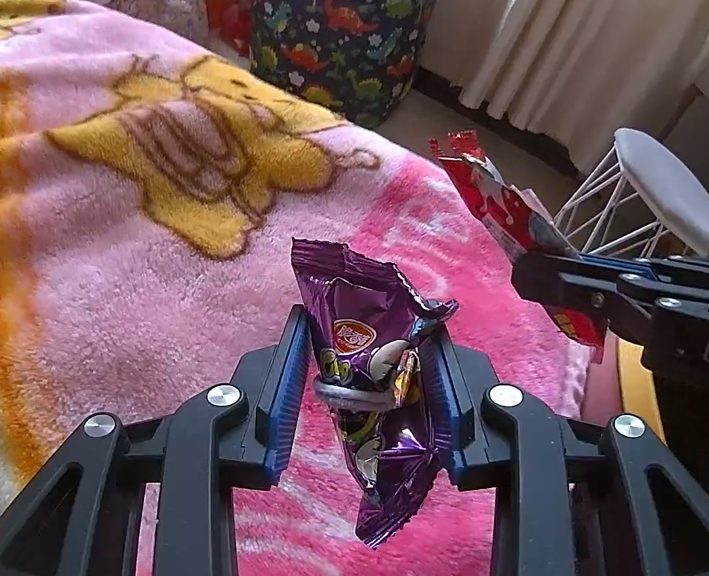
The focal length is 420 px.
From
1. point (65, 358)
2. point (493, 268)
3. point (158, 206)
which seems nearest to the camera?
point (65, 358)

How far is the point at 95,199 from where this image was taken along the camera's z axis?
19.1cm

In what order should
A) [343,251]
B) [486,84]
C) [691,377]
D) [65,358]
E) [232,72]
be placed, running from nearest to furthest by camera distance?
1. [691,377]
2. [343,251]
3. [65,358]
4. [232,72]
5. [486,84]

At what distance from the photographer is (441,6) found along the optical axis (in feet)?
3.576

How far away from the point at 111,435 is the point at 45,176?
19.7cm

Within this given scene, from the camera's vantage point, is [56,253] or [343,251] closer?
[343,251]

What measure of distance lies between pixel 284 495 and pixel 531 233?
0.479ft

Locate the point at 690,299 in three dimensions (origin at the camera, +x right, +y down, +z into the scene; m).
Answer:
(0.092, 0.008, 0.088)

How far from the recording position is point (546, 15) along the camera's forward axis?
0.892 metres

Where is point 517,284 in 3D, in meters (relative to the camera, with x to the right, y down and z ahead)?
(0.067, 0.000, 0.163)

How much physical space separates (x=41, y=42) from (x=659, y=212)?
0.942 m

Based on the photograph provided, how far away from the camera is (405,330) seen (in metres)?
0.109

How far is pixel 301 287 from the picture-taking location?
118mm

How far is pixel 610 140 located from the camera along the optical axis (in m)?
1.089

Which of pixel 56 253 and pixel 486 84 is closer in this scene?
pixel 56 253

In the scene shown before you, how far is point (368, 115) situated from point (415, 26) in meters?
0.298

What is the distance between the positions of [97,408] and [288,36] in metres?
1.081

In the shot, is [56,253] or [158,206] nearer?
[56,253]

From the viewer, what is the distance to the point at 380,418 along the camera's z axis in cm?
10.9

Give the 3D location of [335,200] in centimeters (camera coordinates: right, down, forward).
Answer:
(-1.2, -5.6, 26.5)

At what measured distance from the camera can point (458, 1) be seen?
105.7 centimetres

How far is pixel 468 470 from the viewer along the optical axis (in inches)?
2.74

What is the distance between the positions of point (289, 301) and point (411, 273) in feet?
0.255
